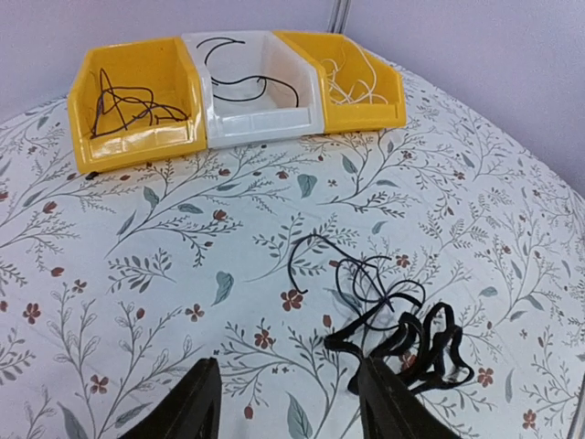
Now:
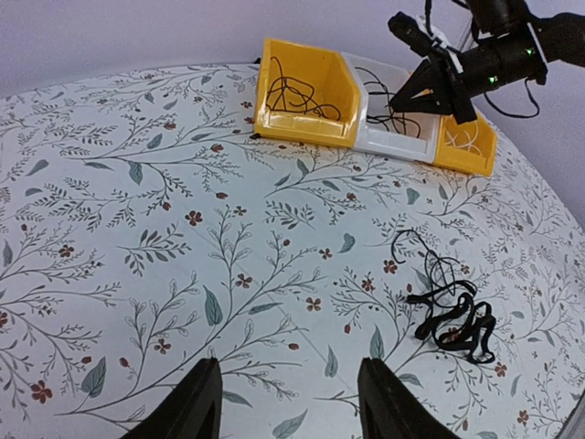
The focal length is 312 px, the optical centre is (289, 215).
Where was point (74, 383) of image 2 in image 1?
out of view
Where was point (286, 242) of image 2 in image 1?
[140, 313]
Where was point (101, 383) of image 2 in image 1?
out of view
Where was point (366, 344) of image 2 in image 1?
[281, 425]
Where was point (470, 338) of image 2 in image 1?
[431, 367]
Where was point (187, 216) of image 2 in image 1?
[25, 312]
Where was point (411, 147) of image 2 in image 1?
[289, 122]
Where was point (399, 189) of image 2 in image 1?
[287, 181]
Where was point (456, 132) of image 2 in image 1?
[350, 84]
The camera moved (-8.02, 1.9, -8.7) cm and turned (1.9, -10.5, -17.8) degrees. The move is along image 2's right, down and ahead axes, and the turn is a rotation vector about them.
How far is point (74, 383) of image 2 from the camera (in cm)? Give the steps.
Match in image 1: out of view, so can't triangulate
Depth ≈ 16.9 cm
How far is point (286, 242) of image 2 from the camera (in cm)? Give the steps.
Match in image 1: (140, 313)
Lens distortion: too large to triangulate
Depth ≈ 29.2 cm
